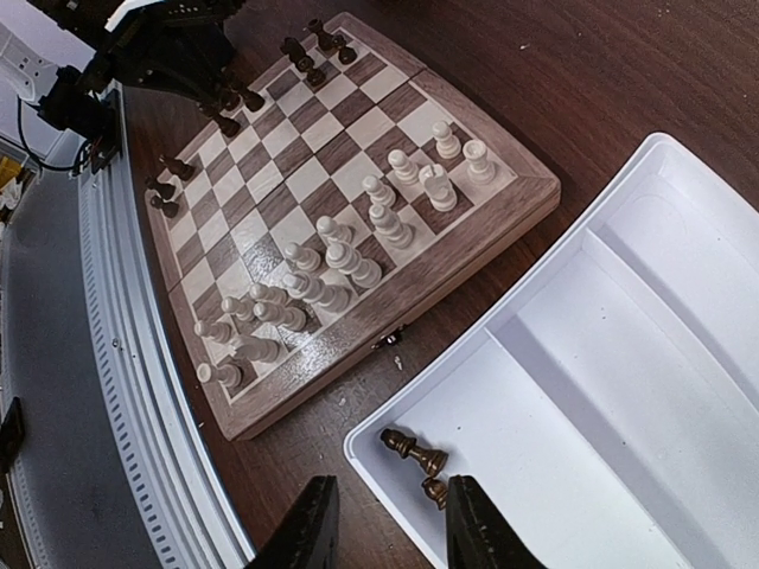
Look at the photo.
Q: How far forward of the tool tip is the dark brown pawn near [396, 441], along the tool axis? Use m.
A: 0.109 m.
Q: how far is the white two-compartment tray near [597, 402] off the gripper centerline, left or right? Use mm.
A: Right by 120 mm.
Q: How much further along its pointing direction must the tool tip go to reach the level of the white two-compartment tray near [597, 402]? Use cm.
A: 9.7 cm.
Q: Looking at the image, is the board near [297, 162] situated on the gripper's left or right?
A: Left.
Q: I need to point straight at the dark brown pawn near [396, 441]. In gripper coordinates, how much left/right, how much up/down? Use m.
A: Right by 0.005 m and down by 0.093 m.
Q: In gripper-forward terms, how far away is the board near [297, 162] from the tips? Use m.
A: 0.250 m.
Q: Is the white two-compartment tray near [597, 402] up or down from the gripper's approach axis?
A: Down.
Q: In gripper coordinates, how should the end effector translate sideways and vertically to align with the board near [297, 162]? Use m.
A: Left by 0.072 m and up by 0.051 m.
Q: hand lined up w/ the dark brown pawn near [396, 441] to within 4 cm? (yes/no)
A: No.
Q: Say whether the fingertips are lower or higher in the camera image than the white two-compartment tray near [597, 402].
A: Lower.
